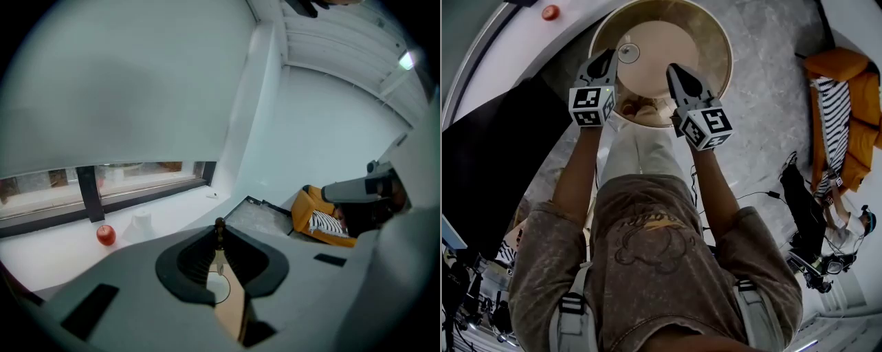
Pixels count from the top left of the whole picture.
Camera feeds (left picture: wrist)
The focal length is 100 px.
In this photo, of the spoon at pixel column 217, row 224 and the spot at column 308, row 132, the one closer to the camera is the spoon at pixel column 217, row 224.
As far as I can tell, the spot at column 271, row 141 is 1.575 m from the camera.
The real-world distance between the spoon at pixel column 217, row 224 and the spot at column 200, row 163 is approximately 1.004 m.
The z-distance from the camera to the spot at column 187, row 118 is 0.497 m.
The spot at column 200, row 163 appears at a camera distance of 1.076 m.
In camera coordinates, the spot at column 156, row 119 has a depth of 0.371 m.
